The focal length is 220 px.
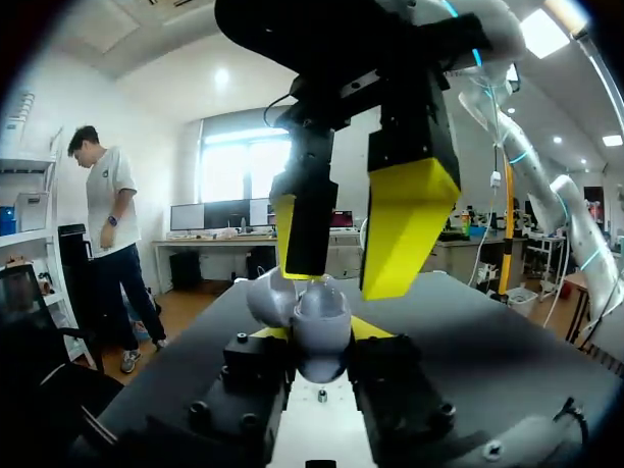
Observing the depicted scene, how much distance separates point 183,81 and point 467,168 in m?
3.94

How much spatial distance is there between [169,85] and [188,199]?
1728 millimetres

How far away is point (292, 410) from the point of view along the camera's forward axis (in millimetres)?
166

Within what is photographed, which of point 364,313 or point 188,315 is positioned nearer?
point 364,313

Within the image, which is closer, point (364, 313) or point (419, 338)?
point (419, 338)

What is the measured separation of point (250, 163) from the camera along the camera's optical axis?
290.0cm

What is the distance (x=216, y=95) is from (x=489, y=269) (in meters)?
3.53

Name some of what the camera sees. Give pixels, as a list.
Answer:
- little earbud case (320,305)

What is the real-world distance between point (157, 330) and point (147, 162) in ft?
6.82

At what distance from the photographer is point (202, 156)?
2.91m

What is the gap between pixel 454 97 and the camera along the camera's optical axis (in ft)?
6.91

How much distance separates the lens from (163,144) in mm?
2314

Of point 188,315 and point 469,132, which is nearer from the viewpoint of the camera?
point 188,315

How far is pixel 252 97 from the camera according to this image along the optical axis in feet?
7.81

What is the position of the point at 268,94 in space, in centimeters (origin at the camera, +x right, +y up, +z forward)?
(-58.9, 183.9, 235.9)

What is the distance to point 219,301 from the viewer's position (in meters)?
0.48

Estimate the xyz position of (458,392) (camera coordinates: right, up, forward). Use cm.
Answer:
(16.6, -18.3, 15.2)

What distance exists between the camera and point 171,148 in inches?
99.25
